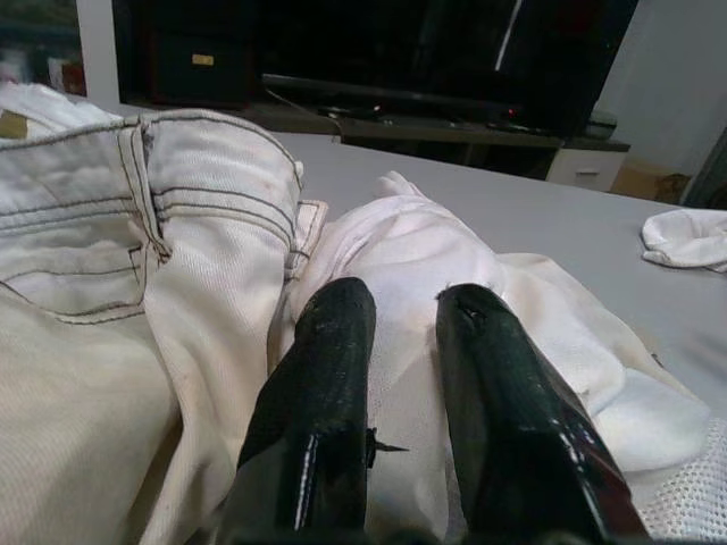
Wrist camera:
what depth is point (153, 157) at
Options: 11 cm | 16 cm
16 cm
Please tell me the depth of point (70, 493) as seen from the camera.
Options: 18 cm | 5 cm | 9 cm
9 cm
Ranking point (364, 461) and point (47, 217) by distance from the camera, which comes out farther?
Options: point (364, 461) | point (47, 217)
point (47, 217)
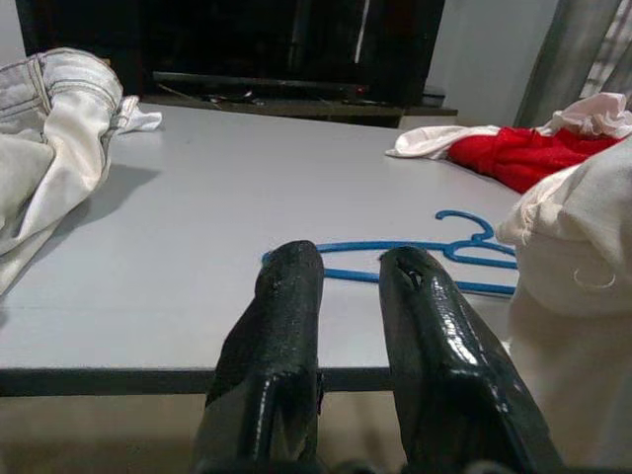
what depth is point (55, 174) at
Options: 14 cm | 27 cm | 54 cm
27 cm
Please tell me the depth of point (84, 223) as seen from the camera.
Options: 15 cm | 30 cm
30 cm
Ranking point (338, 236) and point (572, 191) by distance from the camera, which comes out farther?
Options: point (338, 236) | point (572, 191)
point (338, 236)
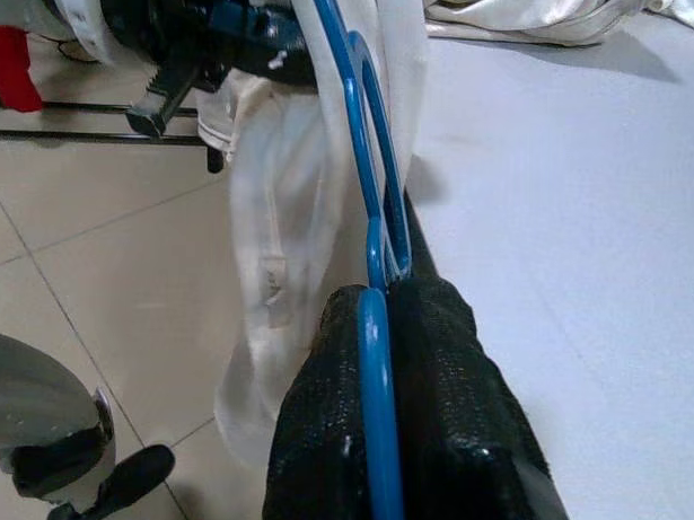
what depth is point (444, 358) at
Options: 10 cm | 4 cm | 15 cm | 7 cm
7 cm
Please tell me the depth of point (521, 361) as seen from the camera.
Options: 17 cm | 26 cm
17 cm
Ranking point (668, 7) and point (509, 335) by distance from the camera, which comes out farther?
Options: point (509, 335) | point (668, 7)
point (668, 7)
